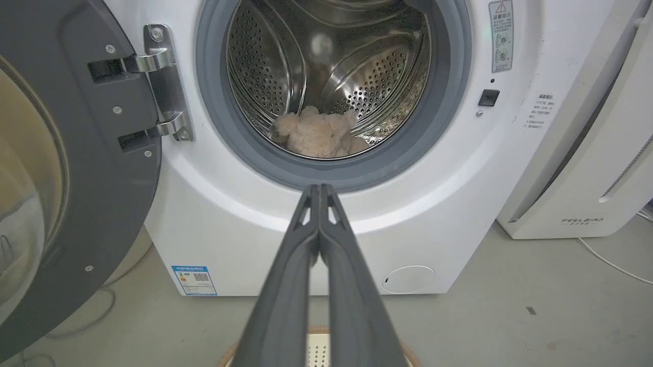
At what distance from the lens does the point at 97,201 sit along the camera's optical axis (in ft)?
0.88

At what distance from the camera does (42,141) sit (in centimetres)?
21.5

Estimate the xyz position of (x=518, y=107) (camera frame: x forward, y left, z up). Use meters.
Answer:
(0.327, -0.259, 0.094)

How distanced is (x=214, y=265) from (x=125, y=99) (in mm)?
346

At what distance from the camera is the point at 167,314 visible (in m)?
0.55

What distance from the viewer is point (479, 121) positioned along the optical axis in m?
0.36

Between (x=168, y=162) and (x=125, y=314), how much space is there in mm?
435

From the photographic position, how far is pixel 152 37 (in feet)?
0.90

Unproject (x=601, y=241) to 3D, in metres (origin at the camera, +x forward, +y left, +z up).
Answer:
(0.786, -0.922, -0.213)

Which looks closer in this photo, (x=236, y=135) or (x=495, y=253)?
(x=236, y=135)

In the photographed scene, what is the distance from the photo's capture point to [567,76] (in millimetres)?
303

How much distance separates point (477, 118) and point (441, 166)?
8.7 cm

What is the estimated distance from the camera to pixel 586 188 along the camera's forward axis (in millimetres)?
637

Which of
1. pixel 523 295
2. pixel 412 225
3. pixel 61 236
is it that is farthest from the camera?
pixel 523 295

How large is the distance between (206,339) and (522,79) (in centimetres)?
70.8

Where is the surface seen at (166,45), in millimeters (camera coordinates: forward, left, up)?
(280, 180, 150)

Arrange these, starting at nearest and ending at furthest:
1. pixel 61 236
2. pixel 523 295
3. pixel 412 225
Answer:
1. pixel 61 236
2. pixel 412 225
3. pixel 523 295

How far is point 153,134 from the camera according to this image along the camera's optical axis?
29.6 centimetres

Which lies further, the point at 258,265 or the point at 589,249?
the point at 589,249

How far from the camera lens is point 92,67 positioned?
0.747 ft

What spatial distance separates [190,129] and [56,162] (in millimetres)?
143

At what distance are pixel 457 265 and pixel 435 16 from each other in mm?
473

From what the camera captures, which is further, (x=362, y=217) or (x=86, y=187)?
(x=362, y=217)
